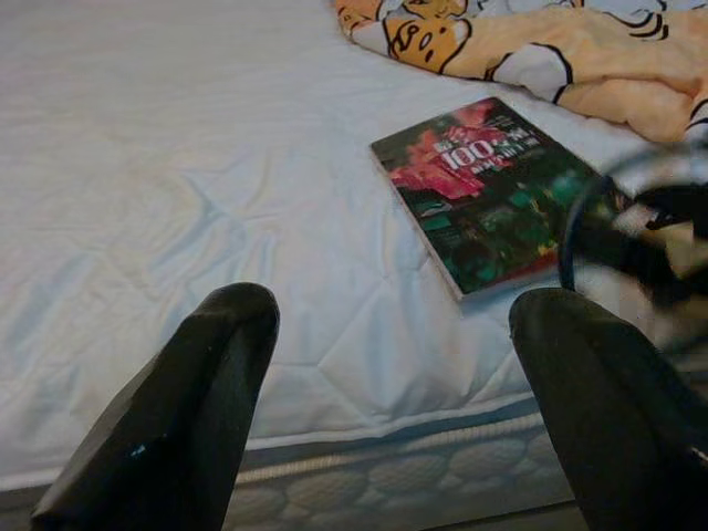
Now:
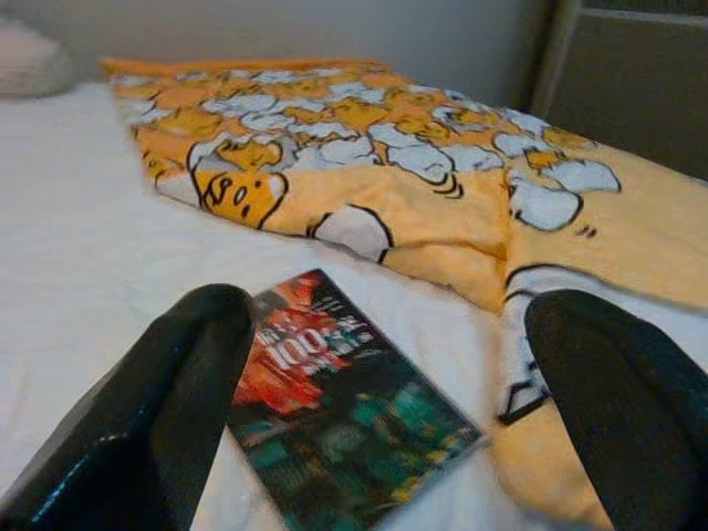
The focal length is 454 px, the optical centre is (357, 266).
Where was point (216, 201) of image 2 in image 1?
[403, 47]
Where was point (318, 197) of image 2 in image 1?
[500, 39]
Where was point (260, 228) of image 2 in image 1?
[441, 72]
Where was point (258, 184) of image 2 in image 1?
[443, 30]
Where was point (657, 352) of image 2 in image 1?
on the gripper
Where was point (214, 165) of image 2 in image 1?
[402, 16]
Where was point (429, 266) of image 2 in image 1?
[607, 101]
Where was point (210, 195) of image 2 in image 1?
[398, 41]
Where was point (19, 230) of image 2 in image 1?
[250, 71]
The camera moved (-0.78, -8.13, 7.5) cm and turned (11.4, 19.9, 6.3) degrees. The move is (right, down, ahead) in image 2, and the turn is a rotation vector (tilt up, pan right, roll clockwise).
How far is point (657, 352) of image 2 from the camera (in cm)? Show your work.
Match in image 1: it moves with the camera, so can't triangulate
Estimated depth ≈ 7.1 cm
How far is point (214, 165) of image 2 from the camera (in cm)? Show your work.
Match in image 1: (402, 16)
Lens distortion: small
Corrected for the turn = (402, 16) rotated by (-11.4, -19.9, -6.3) degrees = (222, 123)
Shift in y = 123 - 165 = -42 px
Pixels from centre = 123 - 266 = -143 px
Depth = (focal length * move down - pixels from centre * move ahead) / shift = (454 * (-8.13) - (-143) * 7.5) / (-42) = (-3691.02 - (-1072.5)) / (-42) = -2618.52 / (-42) = 62.3 cm
